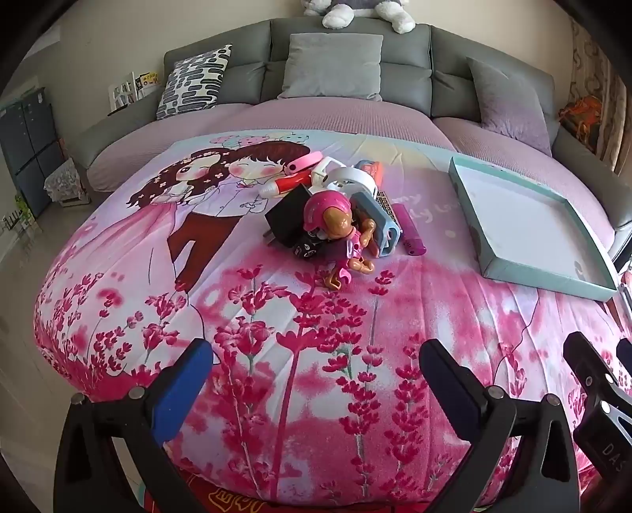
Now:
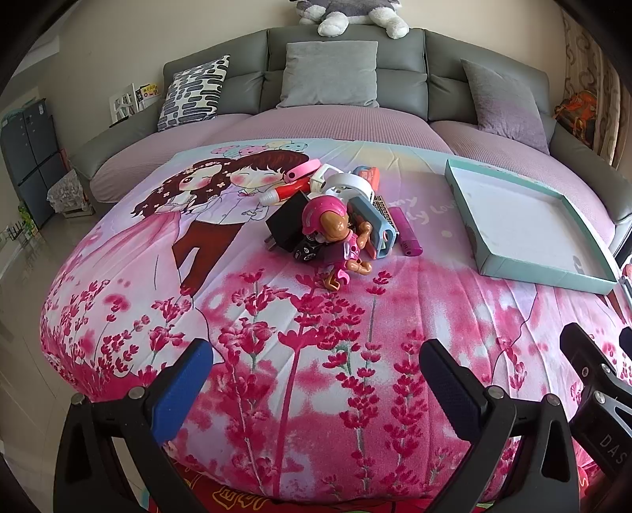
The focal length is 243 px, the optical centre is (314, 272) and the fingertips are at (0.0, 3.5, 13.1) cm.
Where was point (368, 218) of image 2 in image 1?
[371, 215]
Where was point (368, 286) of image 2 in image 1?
[370, 286]
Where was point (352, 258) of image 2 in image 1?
[355, 256]
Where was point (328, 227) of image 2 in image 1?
[331, 224]
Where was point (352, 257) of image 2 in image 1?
[355, 256]
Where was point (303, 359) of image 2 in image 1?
[303, 362]
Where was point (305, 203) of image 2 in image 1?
[307, 197]
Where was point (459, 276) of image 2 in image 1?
[463, 278]
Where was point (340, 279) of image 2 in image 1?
[342, 278]
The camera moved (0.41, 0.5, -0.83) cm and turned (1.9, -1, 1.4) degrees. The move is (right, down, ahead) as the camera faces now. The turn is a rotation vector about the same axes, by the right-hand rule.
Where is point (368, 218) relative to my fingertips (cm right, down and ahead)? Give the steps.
In image 1: (371, 215)
Lens distortion: small
Without the rotation = (371, 215) rotated by (-1.9, 1, -1.4) degrees = (374, 222)
Shift in x = 374 − 368 = 6 px, too small to triangulate
Depth by eye ≈ 22.5 cm
Right of the camera = (x − centre x) × depth ÷ focal length = (368 − 314) × 22.5 ÷ 243 = 5.0 cm
Down from the camera = (y − centre y) × depth ÷ focal length = (218 − 272) × 22.5 ÷ 243 = -5.0 cm
From the fingertips = (right, down, depth) − fingertips = (5.0, -5.0, 22.5) − (0.0, 3.5, 13.1) = (5.0, -8.5, 9.4) cm
Between the fingers? no
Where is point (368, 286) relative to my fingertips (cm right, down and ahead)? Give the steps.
In image 1: (370, 286)
Lens distortion: small
Without the rotation = (370, 286) rotated by (-1.9, 1, -1.4) degrees = (375, 293)
Shift in x = 375 − 368 = 7 px, too small to triangulate
Depth by eye ≈ 21.0 cm
Right of the camera = (x − centre x) × depth ÷ focal length = (368 − 314) × 21.0 ÷ 243 = 4.7 cm
Down from the camera = (y − centre y) × depth ÷ focal length = (286 − 272) × 21.0 ÷ 243 = 1.2 cm
From the fingertips = (right, down, depth) − fingertips = (4.7, 1.2, 21.0) − (0.0, 3.5, 13.1) = (4.7, -2.3, 7.9) cm
Between the fingers? no
